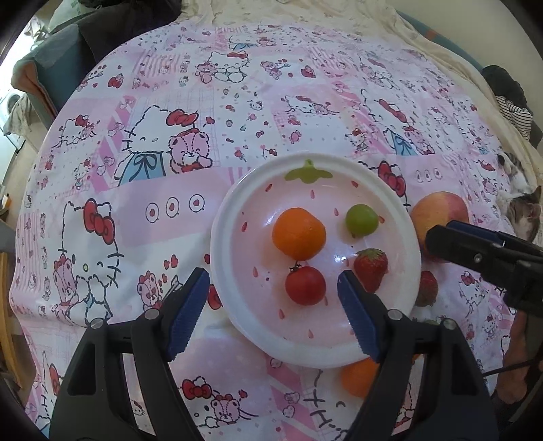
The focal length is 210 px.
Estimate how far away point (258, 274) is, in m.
0.171
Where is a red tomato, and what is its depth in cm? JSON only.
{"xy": [304, 284], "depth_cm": 15.1}
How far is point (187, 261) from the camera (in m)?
0.159
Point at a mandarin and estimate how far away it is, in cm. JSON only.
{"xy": [298, 234], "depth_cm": 15.5}
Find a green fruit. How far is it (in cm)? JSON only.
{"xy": [360, 219], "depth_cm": 18.4}
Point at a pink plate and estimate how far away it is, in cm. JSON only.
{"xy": [249, 270], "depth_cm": 16.9}
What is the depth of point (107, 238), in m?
0.149
